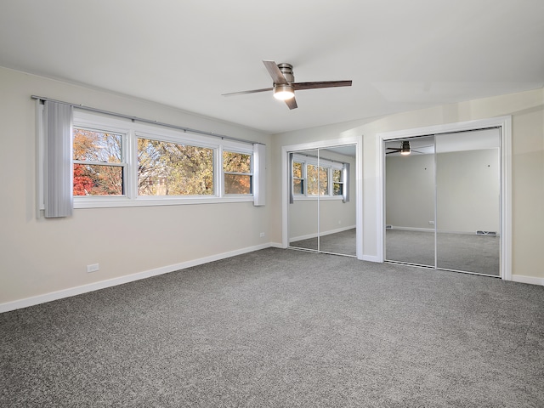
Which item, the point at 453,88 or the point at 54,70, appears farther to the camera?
the point at 453,88

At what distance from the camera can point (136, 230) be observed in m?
4.04

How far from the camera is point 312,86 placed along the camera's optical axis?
2824 mm

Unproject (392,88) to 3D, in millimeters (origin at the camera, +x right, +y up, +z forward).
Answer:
(1538, 1473, 3625)

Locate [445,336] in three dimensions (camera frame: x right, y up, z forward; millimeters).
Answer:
(1451, -1104, 2367)

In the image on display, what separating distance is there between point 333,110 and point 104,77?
3169 mm

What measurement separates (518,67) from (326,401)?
3.76m

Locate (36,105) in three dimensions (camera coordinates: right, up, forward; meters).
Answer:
(-2.62, 1.09, 3.16)

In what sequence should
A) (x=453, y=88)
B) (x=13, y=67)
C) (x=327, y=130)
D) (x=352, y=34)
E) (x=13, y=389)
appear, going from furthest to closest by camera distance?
1. (x=327, y=130)
2. (x=453, y=88)
3. (x=13, y=67)
4. (x=352, y=34)
5. (x=13, y=389)

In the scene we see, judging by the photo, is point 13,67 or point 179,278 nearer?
point 13,67

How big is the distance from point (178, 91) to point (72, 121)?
1.30 meters

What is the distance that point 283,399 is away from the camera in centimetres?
164

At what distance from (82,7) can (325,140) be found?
4259 millimetres

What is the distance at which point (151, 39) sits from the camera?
2.46 m

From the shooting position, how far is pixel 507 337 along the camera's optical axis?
232 cm

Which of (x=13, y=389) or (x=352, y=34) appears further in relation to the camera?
(x=352, y=34)

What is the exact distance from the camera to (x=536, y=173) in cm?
370

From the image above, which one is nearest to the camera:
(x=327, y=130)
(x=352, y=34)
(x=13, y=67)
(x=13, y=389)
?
(x=13, y=389)

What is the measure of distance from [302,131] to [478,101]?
117 inches

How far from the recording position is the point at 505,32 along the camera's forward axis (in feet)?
7.77

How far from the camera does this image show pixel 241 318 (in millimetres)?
2752

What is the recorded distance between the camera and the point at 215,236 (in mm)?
5176

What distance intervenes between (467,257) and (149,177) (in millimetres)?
4984
